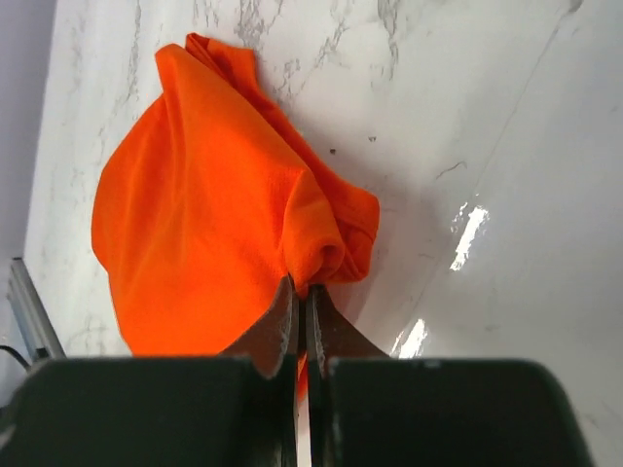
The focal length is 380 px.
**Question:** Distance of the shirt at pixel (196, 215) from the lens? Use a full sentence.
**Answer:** The z-distance from the camera to the shirt at pixel (196, 215) is 8.2 in.

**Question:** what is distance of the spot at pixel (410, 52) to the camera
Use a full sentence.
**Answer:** From where the picture was taken, the spot at pixel (410, 52) is about 6.4 in away.

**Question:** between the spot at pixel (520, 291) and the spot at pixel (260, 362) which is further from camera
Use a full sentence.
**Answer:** Of the spot at pixel (520, 291) and the spot at pixel (260, 362), the one farther from the camera is the spot at pixel (520, 291).

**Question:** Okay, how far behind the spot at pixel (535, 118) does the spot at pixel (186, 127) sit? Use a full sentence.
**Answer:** The difference in camera distance, the spot at pixel (186, 127) minus the spot at pixel (535, 118), is 3.4 in.

